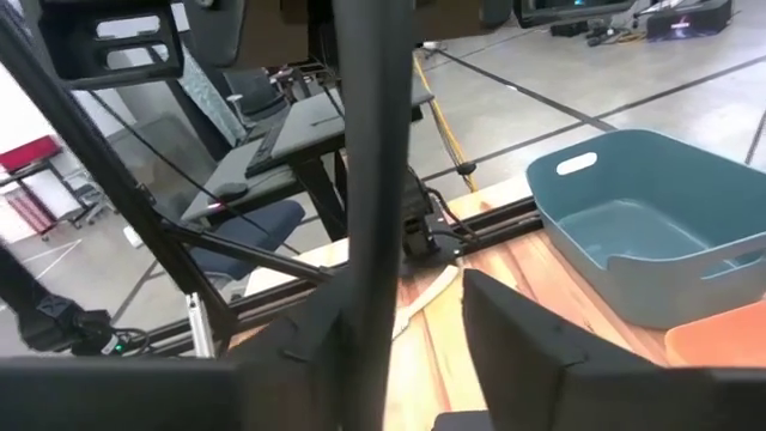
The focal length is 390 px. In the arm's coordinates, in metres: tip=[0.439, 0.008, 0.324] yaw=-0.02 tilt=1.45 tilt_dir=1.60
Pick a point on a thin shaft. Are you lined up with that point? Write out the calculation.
Thin shaft: at (372, 241)
Where the gripper would land if lowered vertically: below the picture
Gap right in the picture ≈ -0.001 m
Gap up in the picture ≈ -0.027 m, ignoring height (the point only appears above the landing spot because of the viewpoint)
Picture right, in the arm's axes = (cos(yaw), sin(yaw)) = (cos(-0.02), sin(-0.02)) = (1.000, -0.020)
Picture up, in the arm's axes = (-sin(yaw), cos(yaw)) = (0.020, 1.000)
Move = gap right × picture right + gap up × picture up = -0.001 × (1.000, -0.020) + (-0.027) × (0.020, 1.000) = (-0.002, -0.027) m
Target = tip + move = (0.439, 0.008) + (-0.002, -0.027) = (0.437, -0.019) m
Distance to move = √((-0.002)² + (-0.027)²) = 0.027 m
Lined up (within 0.02 m)? 0.027 ≥ 0.02, so no
